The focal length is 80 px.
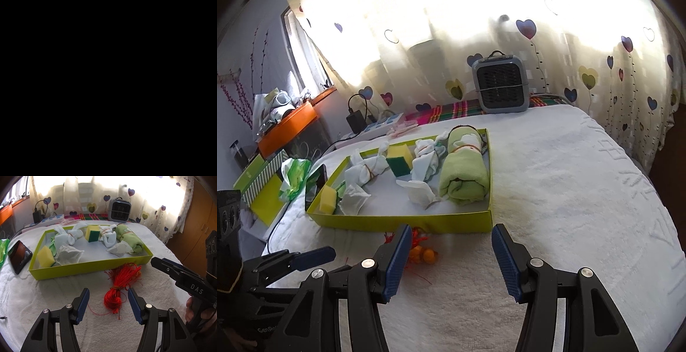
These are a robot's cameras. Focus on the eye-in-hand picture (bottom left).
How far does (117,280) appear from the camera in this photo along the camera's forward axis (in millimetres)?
149

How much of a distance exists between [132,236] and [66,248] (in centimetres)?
16.3

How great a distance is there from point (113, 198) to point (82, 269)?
1.271 feet

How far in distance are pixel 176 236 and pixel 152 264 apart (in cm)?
94.3

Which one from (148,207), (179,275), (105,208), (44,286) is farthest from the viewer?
(148,207)

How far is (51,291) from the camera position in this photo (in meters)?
0.124

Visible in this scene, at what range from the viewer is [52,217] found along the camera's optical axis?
0.988ft

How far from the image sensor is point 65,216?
1.218 ft

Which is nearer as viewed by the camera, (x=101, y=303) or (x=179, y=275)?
(x=179, y=275)

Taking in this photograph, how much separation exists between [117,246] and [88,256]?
0.070 metres

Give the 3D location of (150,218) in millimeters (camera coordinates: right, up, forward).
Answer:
(355, 422, 557)

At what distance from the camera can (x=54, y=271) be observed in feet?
0.401

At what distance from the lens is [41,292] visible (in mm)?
116

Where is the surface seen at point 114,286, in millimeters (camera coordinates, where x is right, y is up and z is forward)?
(11, -31, 141)

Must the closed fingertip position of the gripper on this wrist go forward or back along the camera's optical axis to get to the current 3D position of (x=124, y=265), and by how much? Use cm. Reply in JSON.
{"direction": "forward", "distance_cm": 3.5}

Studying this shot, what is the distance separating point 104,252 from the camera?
0.667 ft

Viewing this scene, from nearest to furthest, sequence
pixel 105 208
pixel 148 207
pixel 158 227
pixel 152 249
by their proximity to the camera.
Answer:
pixel 152 249 < pixel 105 208 < pixel 148 207 < pixel 158 227

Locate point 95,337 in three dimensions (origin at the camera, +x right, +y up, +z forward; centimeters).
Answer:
(-2.0, -10.6, 9.5)

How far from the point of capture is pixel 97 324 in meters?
0.109

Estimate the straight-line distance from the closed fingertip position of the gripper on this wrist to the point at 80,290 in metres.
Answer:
0.051

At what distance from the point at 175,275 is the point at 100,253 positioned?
0.164 metres

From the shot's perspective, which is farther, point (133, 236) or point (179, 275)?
point (133, 236)

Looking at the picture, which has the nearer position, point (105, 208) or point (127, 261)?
point (127, 261)

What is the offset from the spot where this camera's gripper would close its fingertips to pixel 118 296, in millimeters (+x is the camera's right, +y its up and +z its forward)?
(17, -14, 4)

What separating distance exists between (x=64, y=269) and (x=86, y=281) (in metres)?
0.048

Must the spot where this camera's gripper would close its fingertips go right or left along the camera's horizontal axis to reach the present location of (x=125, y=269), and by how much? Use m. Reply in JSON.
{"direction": "right", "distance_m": 0.033}

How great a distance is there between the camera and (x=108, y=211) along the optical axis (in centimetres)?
35.7
